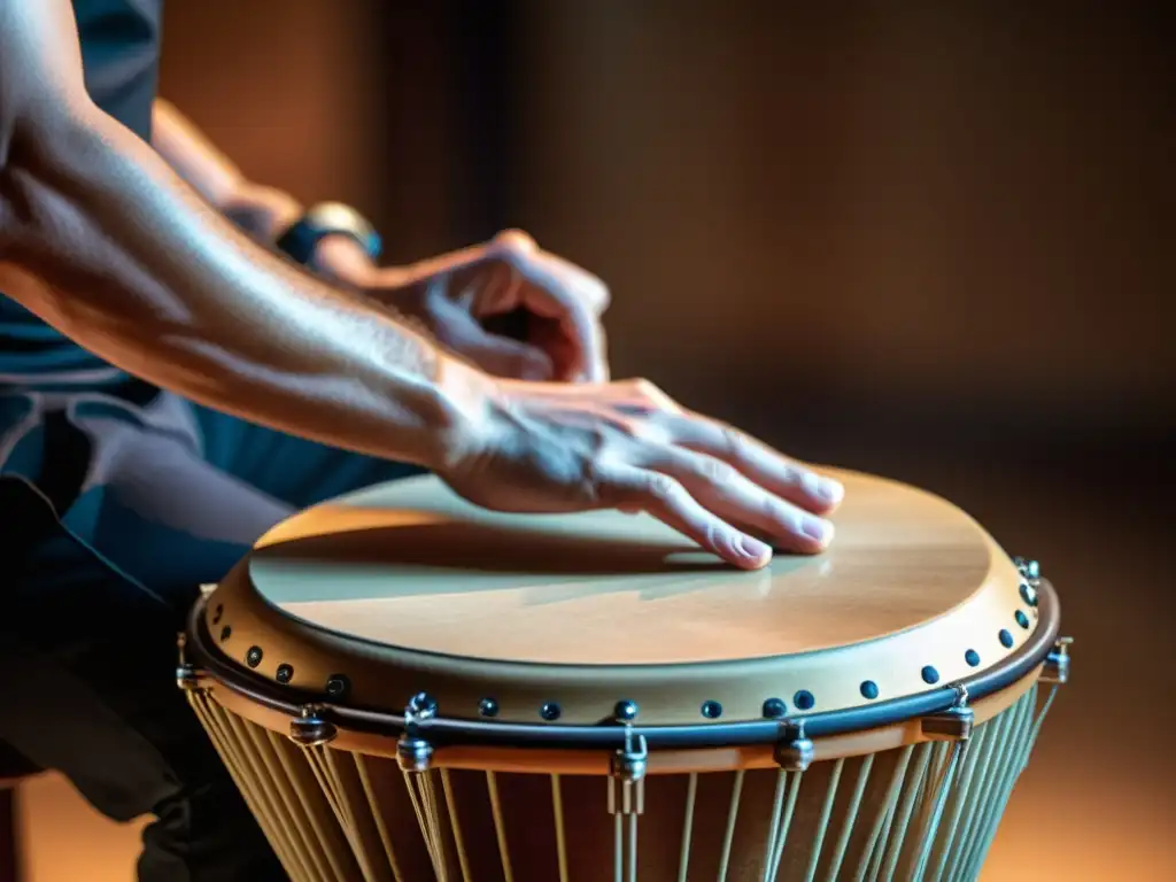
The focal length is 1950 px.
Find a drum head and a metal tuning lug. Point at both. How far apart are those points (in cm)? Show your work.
Drum head: at (619, 606), depth: about 93.0 cm
Metal tuning lug: at (628, 776), depth: about 84.8 cm
Gap in the image plane: about 6.7 cm
Depth gap = 93.0 - 84.8 = 8.2 cm
Straight-line distance = sqrt(gap in the image plane^2 + depth gap^2) = sqrt(6.7^2 + 8.2^2) = 10.6 cm
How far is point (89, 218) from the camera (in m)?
0.916
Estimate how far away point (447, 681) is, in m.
0.867
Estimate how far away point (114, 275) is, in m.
0.920
